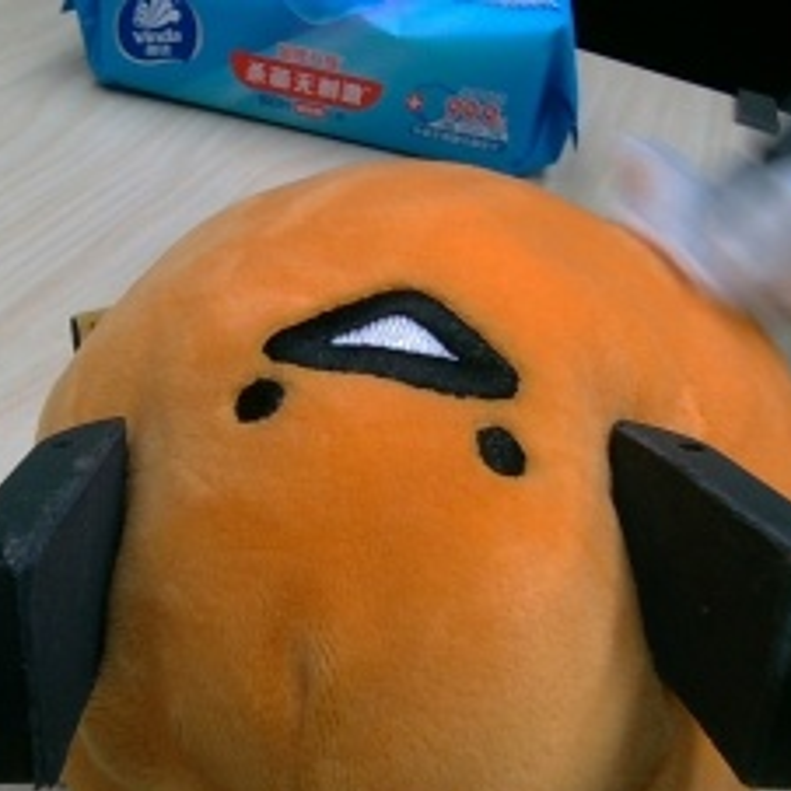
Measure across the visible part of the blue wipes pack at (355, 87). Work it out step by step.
Actual span ≈ 19.5 cm
Edge pixels: (106, 87), (575, 87)
Span in pixels = 575 - 106 = 469 px
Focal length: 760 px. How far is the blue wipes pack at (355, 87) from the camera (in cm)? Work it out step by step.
Depth = focal length · actual span / span in pixels = 760 · 19.5 / 469 = 31.6 cm
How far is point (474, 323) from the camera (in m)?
0.086
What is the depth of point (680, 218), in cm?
10.6
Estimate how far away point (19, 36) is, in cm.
35.0
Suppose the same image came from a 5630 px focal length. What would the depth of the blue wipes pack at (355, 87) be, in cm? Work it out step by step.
Depth = focal length · actual span / span in pixels = 5630 · 19.5 / 469 = 234.1 cm
